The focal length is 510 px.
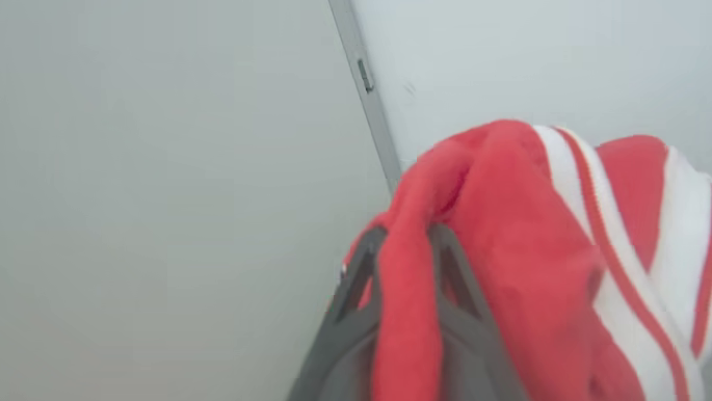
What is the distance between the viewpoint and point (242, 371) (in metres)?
0.444

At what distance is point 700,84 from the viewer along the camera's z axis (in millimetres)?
359

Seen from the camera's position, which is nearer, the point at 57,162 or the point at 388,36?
the point at 57,162

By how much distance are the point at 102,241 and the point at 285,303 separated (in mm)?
176

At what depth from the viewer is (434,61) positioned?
0.494 meters

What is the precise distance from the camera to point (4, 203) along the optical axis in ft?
1.051

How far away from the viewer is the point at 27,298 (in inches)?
12.97

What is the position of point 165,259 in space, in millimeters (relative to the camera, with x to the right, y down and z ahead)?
(-131, 41, 376)

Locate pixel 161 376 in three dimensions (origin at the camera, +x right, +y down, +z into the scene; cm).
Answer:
(-13.9, 12.7, 38.6)

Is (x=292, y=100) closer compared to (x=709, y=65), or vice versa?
(x=709, y=65)

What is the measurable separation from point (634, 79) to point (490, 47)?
128 mm

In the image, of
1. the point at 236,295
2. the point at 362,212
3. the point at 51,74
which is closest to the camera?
the point at 51,74

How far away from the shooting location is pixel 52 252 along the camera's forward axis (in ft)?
1.083

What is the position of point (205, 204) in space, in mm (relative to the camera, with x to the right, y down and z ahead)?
(-110, 3, 395)

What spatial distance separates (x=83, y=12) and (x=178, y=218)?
141mm

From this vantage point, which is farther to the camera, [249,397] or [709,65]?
[249,397]

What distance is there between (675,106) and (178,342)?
0.425m

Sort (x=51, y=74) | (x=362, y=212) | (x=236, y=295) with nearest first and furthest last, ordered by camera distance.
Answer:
1. (x=51, y=74)
2. (x=236, y=295)
3. (x=362, y=212)

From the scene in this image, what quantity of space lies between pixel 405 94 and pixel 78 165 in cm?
31.6

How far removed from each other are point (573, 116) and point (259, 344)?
344 millimetres

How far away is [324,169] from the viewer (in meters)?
0.493

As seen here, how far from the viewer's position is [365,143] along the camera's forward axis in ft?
1.749

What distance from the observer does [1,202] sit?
320 millimetres
